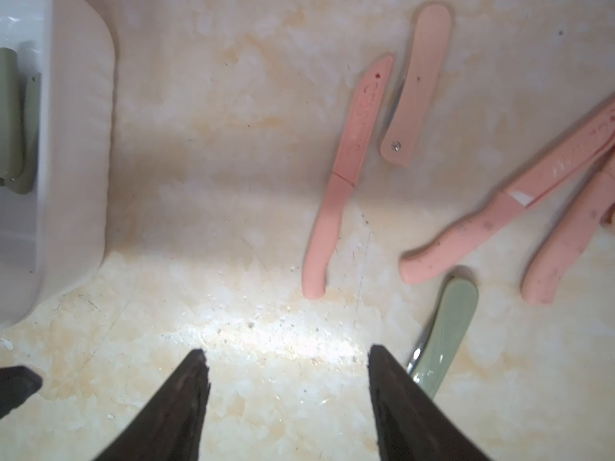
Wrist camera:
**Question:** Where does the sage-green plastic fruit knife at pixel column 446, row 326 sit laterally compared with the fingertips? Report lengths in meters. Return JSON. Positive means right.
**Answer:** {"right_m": 0.116}

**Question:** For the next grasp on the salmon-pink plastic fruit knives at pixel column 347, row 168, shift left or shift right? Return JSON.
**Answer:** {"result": "right"}

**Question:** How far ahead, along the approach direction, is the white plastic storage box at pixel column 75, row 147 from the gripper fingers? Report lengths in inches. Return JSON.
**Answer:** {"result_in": 5.1}

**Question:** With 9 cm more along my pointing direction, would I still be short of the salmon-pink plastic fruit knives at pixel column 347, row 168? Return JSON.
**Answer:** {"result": true}

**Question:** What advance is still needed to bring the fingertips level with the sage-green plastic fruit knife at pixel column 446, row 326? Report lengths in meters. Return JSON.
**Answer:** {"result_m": 0.078}

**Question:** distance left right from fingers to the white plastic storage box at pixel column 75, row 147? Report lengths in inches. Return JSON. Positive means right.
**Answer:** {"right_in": -5.9}

